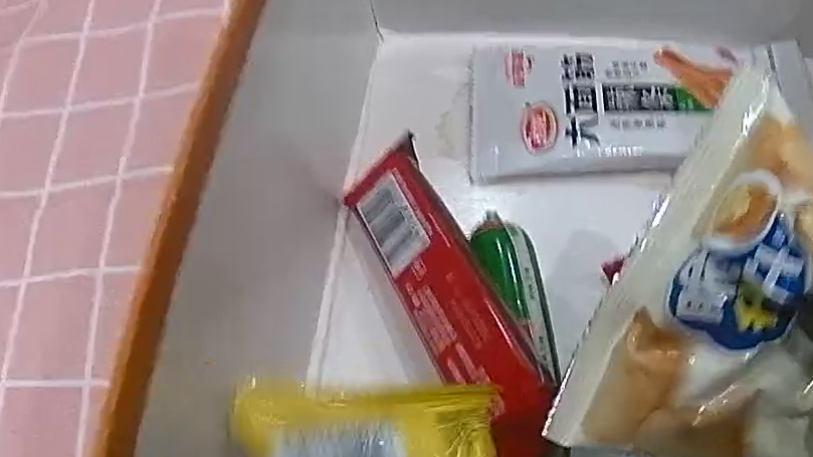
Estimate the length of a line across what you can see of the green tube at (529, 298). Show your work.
Physical span ~ 4.9 cm
Endpoints: (486, 217), (557, 350)
Apparent span = sqrt((557 - 486)**2 + (350 - 217)**2) = 151 px
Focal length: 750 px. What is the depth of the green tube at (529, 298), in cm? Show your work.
Distance = focal length * physical span / apparent span = 750 * 4.9 / 151 = 24.3 cm
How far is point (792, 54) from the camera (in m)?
0.27
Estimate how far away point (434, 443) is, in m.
0.15
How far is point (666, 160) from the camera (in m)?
0.26
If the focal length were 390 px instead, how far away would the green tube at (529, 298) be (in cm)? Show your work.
Distance = focal length * physical span / apparent span = 390 * 4.9 / 151 = 12.7 cm
